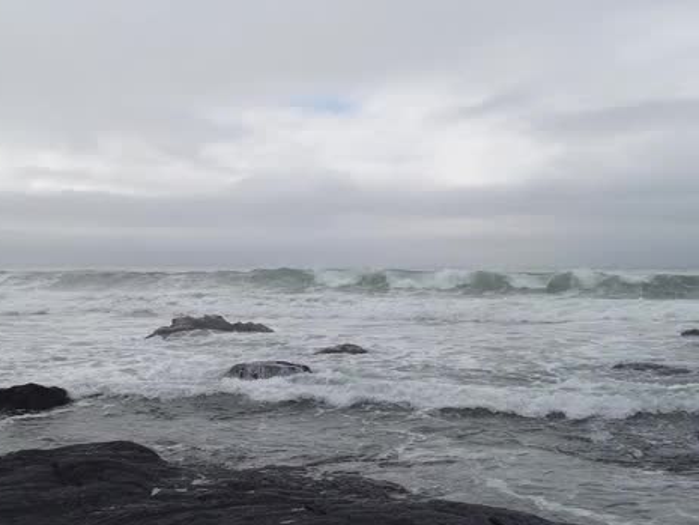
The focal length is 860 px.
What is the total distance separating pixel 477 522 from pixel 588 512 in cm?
198

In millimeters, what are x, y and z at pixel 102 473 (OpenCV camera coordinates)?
(-2356, 2012, 7905)

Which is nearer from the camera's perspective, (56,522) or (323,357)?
(56,522)

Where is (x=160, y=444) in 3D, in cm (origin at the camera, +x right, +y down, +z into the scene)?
(-248, 238, 1089)

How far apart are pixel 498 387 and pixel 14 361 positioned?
10.7 metres

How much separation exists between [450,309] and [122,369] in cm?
2188

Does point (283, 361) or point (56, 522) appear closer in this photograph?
point (56, 522)

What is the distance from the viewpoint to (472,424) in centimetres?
1218

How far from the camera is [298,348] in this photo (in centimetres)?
2165

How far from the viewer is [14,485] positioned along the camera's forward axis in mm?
7402

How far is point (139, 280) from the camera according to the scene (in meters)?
62.6

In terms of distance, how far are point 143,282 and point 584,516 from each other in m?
56.6

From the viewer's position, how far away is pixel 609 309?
37322mm

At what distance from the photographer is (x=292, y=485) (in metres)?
7.79

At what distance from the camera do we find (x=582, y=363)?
1881cm

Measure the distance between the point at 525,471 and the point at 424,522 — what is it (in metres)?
3.63

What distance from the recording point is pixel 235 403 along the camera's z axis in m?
14.0

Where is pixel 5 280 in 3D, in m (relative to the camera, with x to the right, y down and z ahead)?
(-26.67, 1.52, 64.69)

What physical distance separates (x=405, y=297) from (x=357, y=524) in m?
40.1

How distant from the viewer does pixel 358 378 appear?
15792 mm
